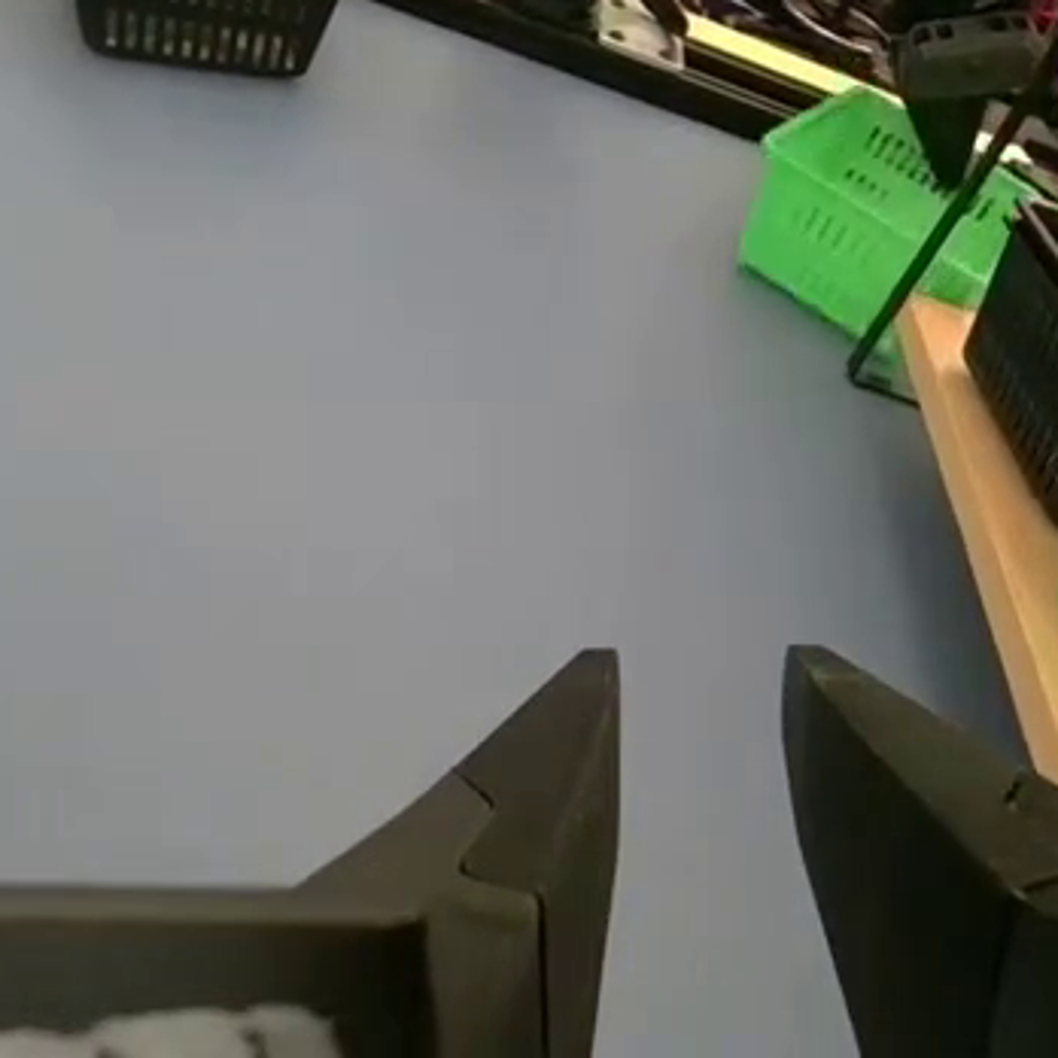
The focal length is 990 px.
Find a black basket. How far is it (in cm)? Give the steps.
Position in the image: (229, 19)
Edge pixels: (80, 21), (326, 21)
Span in the image = 326 - 80 = 246 px
True span ≈ 9.3 cm
Distance from the camera = focal length · true span / span in the image = 990 · 9.3 / 246 = 37.4 cm
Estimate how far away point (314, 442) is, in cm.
30.1
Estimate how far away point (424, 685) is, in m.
0.258
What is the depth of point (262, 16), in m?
0.398
